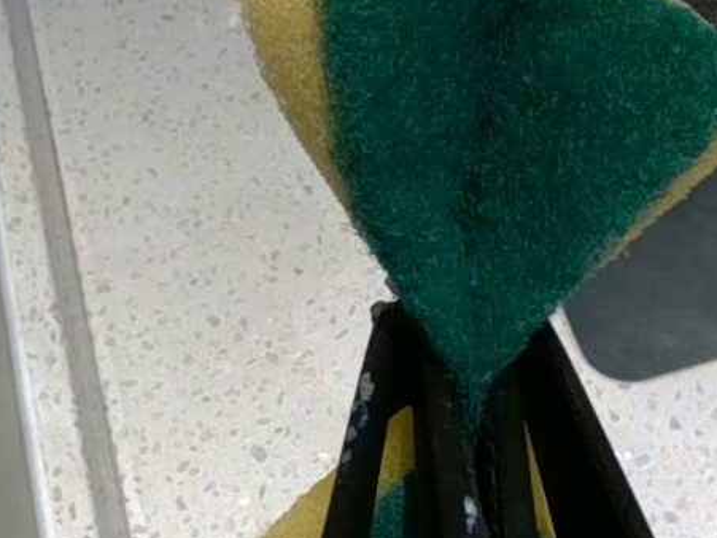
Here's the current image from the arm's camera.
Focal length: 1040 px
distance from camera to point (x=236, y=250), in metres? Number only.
0.341
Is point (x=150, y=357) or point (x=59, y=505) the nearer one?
point (x=59, y=505)
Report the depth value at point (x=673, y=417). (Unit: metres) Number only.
0.298
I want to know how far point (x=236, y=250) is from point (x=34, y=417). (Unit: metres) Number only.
0.086
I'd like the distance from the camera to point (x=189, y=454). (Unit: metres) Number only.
0.308
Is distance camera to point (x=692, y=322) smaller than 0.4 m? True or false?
false
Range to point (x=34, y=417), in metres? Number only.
0.293
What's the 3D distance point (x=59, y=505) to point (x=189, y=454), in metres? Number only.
0.043
